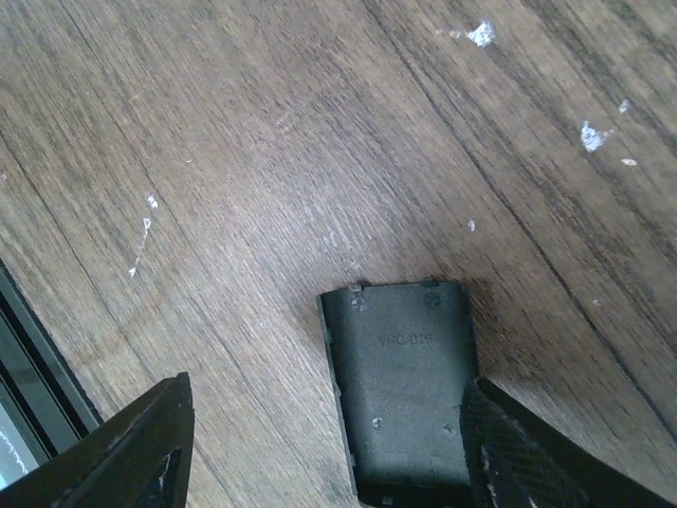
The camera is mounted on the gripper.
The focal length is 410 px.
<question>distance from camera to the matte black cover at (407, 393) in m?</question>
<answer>In camera coordinates, the matte black cover at (407, 393) has a depth of 0.115 m.</answer>
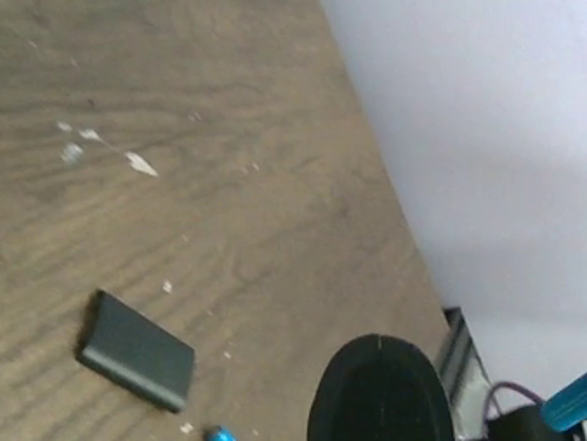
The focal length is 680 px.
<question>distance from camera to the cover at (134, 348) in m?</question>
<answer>In camera coordinates, the cover at (134, 348) has a depth of 0.336 m.</answer>
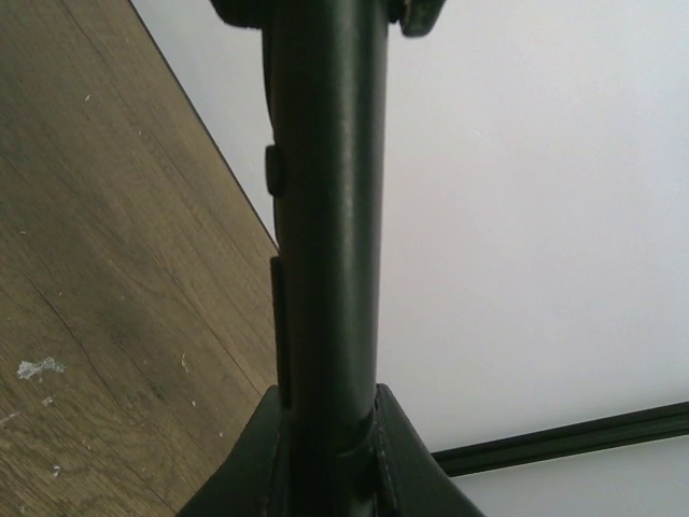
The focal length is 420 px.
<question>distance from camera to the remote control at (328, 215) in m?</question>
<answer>In camera coordinates, the remote control at (328, 215) has a depth of 0.058 m.</answer>
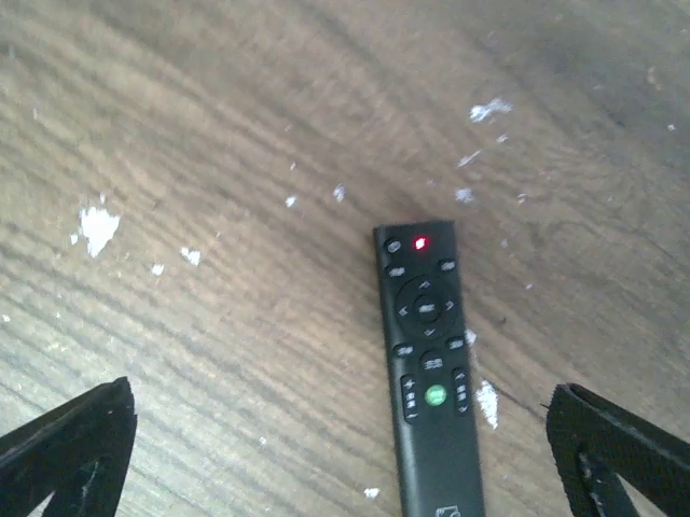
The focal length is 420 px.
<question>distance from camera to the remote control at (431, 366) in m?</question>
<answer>In camera coordinates, the remote control at (431, 366) has a depth of 0.190 m.</answer>
